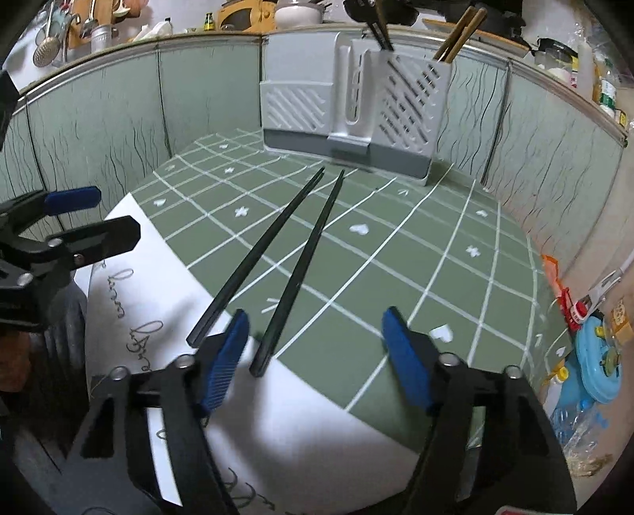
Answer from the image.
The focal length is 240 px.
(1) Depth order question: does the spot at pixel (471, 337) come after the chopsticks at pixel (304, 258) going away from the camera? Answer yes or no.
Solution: No.
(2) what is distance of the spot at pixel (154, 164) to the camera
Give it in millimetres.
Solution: Around 660 mm.
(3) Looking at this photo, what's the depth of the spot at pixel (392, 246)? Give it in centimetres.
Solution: Around 19.4 cm.
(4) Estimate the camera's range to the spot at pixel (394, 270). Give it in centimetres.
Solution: Around 17.4 cm.
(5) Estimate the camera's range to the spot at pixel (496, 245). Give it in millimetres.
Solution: Around 202 mm.
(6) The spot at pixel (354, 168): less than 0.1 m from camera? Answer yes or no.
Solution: No.
